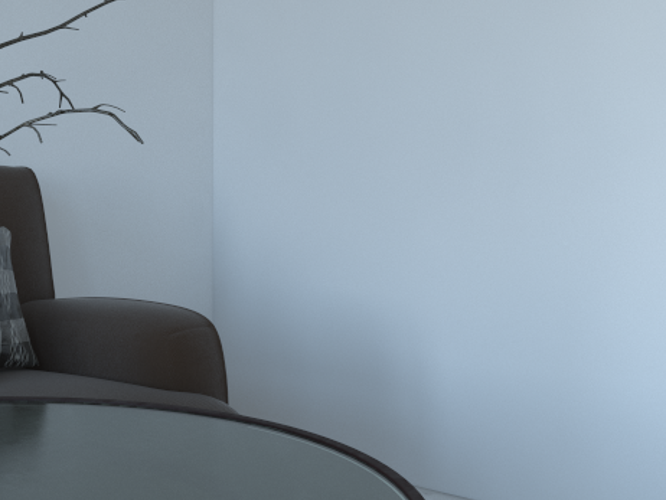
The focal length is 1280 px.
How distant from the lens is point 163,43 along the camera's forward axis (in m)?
3.50

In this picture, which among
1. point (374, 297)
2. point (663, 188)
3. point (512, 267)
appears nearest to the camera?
point (663, 188)

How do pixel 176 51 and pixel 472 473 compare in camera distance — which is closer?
pixel 472 473

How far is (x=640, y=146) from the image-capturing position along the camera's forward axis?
2822 millimetres

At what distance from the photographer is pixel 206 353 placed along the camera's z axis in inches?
102

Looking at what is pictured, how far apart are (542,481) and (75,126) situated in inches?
57.8

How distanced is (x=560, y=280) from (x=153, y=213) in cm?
117

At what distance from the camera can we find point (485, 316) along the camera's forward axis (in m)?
3.13

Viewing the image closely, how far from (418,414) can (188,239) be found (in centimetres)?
84

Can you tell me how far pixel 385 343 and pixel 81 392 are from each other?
3.71 feet

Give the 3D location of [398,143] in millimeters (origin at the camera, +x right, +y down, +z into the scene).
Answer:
(168, -273, 3252)

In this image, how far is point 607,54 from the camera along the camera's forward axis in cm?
285

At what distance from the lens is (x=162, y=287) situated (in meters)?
3.57

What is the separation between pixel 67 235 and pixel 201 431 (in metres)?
1.50

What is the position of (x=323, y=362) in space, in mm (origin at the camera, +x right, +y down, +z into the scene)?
(-24, 302, 3479)

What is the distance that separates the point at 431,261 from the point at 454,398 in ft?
1.14

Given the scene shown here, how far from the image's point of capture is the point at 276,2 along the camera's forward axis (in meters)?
3.48

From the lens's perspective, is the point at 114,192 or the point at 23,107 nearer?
the point at 23,107

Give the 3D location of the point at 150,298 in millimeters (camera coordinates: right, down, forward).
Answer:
(-498, 132, 3541)

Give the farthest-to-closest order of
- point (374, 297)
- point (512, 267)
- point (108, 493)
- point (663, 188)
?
point (374, 297) → point (512, 267) → point (663, 188) → point (108, 493)

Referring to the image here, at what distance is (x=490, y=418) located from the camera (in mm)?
3148

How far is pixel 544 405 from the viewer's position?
3046mm
